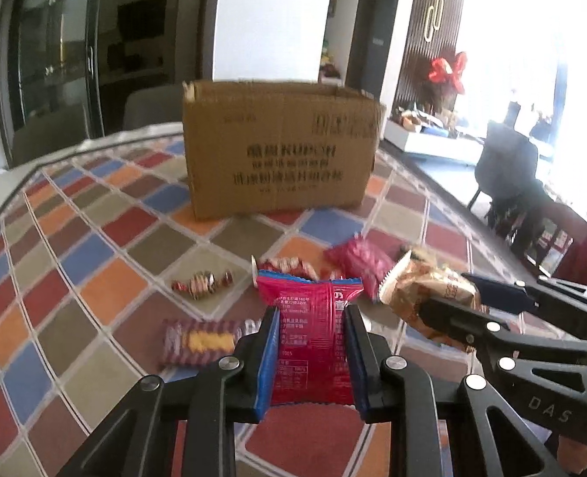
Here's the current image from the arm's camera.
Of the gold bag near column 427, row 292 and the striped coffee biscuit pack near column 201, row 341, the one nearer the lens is the gold bag.
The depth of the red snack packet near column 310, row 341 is 4.5 in.
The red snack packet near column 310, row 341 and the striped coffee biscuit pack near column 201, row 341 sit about 4.6 in from each other.
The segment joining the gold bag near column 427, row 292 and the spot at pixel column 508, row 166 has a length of 54.1 in.
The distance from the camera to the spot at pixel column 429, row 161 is 102.1 in.
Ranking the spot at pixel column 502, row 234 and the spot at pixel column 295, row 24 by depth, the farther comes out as the spot at pixel column 295, row 24.
